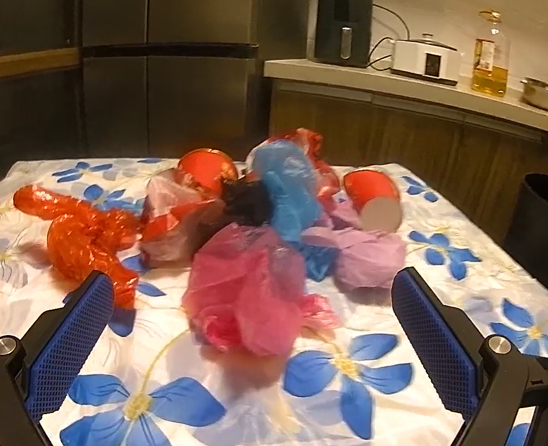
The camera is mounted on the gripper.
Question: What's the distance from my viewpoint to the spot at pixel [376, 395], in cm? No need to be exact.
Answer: 21 centimetres

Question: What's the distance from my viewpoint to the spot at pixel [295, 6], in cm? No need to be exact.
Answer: 111 centimetres

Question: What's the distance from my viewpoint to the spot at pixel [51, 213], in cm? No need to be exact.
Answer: 25 centimetres

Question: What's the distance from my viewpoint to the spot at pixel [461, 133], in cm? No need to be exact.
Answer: 88 centimetres

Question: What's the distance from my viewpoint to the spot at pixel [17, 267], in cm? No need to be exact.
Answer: 25 centimetres

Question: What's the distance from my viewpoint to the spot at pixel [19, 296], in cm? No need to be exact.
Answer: 22 centimetres

